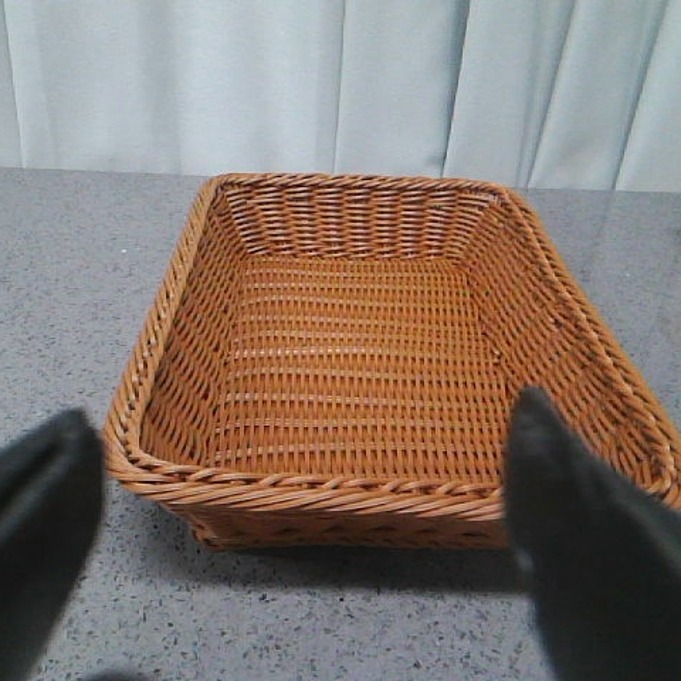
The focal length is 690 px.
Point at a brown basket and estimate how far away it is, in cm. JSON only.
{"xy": [346, 332], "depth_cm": 45.9}
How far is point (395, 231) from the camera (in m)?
0.55
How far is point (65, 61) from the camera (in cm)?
65.4
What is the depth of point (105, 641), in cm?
27.4
